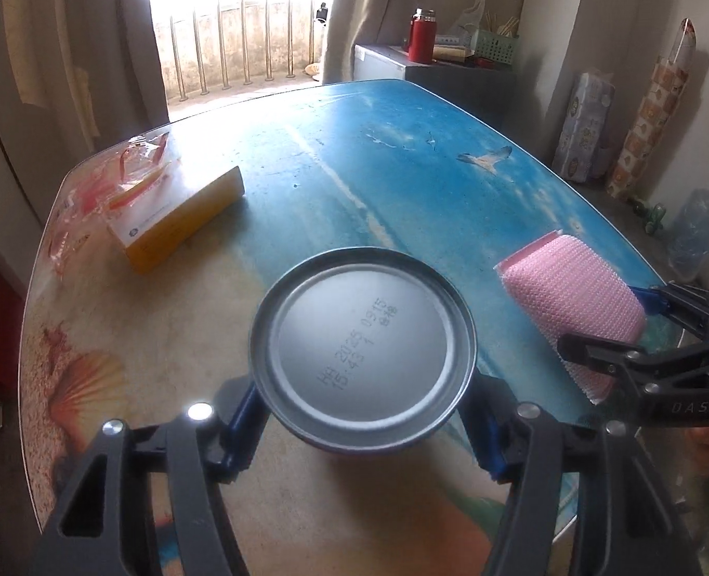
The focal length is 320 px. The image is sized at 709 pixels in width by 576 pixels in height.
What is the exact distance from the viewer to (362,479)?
142 mm

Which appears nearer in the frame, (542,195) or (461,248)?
(461,248)

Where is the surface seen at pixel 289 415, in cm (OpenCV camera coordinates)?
(-1.7, 3.3, 7.7)

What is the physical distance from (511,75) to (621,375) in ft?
4.242

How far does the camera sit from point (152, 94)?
663mm

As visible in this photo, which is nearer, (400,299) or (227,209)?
(400,299)

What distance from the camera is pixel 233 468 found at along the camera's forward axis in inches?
2.64

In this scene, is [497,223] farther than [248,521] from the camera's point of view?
Yes

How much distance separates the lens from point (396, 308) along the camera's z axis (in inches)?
3.78

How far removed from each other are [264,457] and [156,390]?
78 mm

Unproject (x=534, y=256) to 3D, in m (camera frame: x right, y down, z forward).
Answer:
(0.117, -0.020, 0.184)

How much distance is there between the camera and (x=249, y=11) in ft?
4.359

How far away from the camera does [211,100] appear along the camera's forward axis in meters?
1.593

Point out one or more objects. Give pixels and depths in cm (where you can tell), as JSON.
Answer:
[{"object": "yellow box", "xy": [182, 226], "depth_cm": 21.8}, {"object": "red drink can", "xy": [363, 348], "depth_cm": 8.8}, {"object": "crumpled clear wrapper", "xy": [120, 184]}]

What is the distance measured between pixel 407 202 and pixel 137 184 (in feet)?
0.736

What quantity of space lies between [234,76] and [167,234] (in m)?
2.108

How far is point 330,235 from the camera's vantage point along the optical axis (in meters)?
0.239

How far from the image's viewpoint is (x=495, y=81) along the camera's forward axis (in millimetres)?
938
